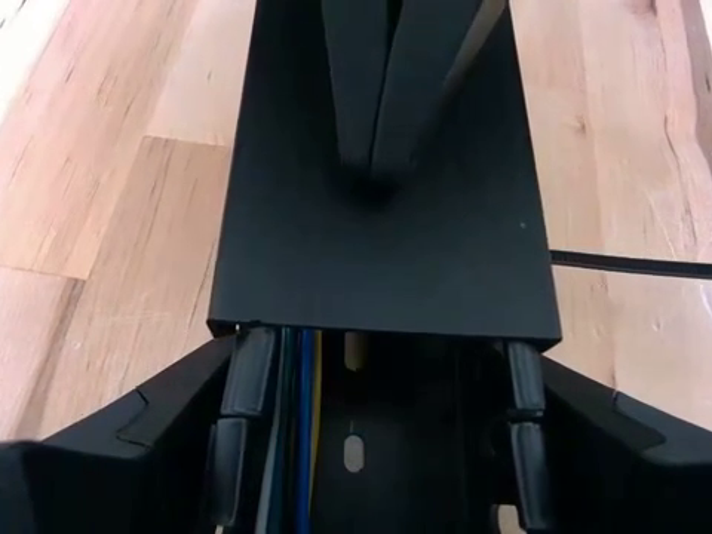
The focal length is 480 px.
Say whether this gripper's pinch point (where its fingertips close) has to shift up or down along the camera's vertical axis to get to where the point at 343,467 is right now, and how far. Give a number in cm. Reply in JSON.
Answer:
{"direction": "down", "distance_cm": 2.1}

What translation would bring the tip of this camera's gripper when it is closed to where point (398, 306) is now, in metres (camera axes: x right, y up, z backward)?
(0.004, 0.014, 0.029)

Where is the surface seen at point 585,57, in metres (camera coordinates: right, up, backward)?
(0.075, 0.069, -0.163)

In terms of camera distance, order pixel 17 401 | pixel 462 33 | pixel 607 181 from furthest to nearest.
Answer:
1. pixel 607 181
2. pixel 17 401
3. pixel 462 33

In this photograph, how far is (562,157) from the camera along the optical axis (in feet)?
0.469

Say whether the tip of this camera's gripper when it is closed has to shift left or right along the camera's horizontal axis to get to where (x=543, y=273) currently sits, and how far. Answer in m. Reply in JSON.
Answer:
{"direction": "right", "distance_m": 0.030}

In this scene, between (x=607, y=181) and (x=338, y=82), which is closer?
(x=338, y=82)

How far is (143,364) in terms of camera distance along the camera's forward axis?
0.106m

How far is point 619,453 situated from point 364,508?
5.1 centimetres

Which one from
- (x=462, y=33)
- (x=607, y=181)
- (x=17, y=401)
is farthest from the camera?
(x=607, y=181)

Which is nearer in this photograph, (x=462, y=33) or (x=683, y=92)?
(x=462, y=33)

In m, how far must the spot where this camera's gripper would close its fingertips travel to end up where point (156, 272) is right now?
0.056

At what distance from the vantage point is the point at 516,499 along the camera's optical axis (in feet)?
0.270

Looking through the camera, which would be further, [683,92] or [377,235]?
[683,92]

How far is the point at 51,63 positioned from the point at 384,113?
12.2 centimetres

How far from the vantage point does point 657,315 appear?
0.124 metres

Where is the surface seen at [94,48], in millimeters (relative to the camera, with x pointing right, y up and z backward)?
(-82, 69, -145)

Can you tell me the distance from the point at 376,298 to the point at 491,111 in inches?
1.82

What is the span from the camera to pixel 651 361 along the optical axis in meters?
0.118

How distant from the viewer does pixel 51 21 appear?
149 mm

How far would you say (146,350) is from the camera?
107 millimetres

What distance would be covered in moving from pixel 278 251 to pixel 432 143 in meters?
0.036

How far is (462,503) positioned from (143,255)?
0.092m

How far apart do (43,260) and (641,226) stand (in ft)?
0.514

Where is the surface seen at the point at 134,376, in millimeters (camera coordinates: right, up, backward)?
(-50, -25, -105)

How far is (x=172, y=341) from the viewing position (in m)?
0.109

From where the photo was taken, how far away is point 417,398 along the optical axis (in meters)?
0.104
